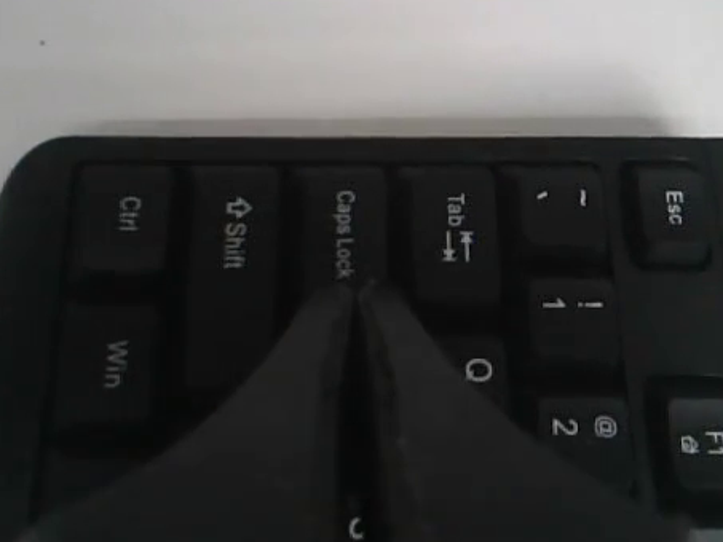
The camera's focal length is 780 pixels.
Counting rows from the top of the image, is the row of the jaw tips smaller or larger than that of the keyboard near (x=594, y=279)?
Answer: larger
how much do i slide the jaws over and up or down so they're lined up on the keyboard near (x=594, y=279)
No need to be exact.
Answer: 0.04 m right; 0.01 m up
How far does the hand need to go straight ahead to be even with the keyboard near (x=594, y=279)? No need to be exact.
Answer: 0.02 m
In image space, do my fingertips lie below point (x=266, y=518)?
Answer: no
